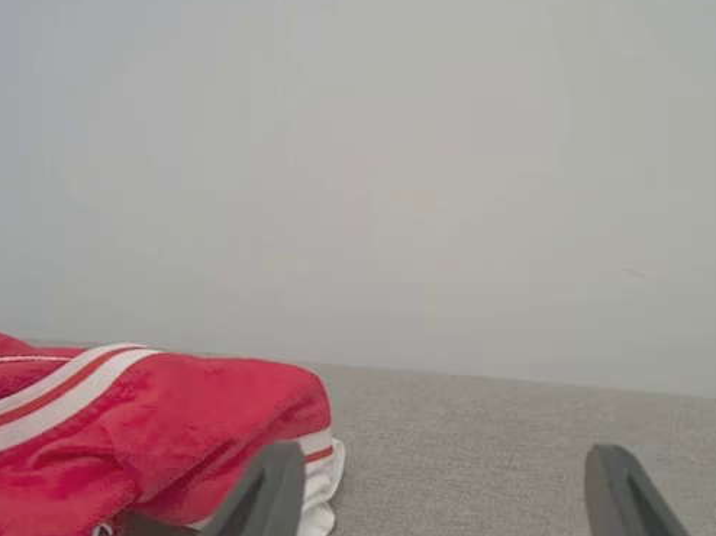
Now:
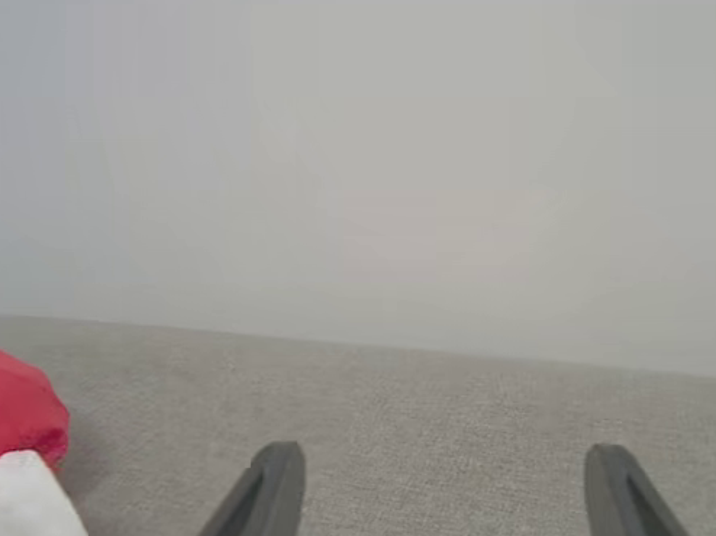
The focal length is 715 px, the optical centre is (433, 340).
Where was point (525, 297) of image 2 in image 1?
[485, 323]
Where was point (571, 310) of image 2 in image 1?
[527, 335]
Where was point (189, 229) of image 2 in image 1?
[176, 261]
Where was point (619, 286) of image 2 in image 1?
[570, 312]
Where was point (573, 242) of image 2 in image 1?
[527, 273]
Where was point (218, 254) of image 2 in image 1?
[203, 283]
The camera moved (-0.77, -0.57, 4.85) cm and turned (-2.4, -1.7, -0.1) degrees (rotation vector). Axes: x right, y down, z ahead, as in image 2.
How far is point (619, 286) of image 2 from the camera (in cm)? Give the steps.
In image 1: (570, 312)
Lens distortion: small
Without the rotation = (570, 312) rotated by (2.4, 1.7, 0.1) degrees = (593, 282)
Parallax in x = 593 - 619 = -26 px
Pixels from centre = 593 - 433 = 160 px
Depth = (focal length * move right - pixels from centre * move ahead) / parallax = (715 * (-0.77) - 160 * 4.85) / (-26) = (-550.55 - 776) / (-26) = -1326.55 / (-26) = 51.0 cm
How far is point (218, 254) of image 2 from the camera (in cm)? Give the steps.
In image 1: (203, 283)
Lens distortion: small
Without the rotation = (203, 283) rotated by (2.4, 1.7, 0.1) degrees = (225, 253)
Parallax in x = 225 - 218 = 7 px, too small to triangulate
Depth by eye: about 55.0 cm
